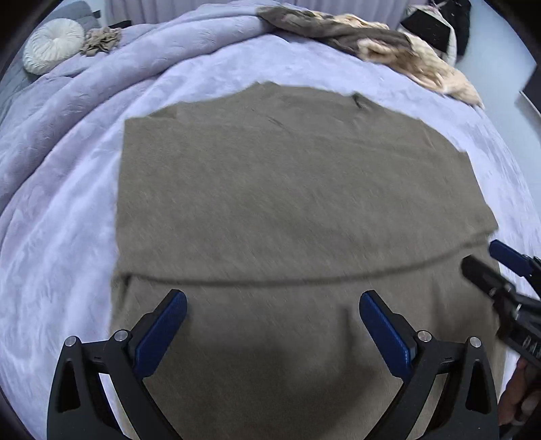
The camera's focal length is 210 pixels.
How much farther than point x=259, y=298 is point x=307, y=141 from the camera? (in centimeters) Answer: 5.7 centimetres
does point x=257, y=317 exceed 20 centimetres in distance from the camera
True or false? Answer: False
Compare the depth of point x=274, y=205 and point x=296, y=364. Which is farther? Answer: Point x=274, y=205
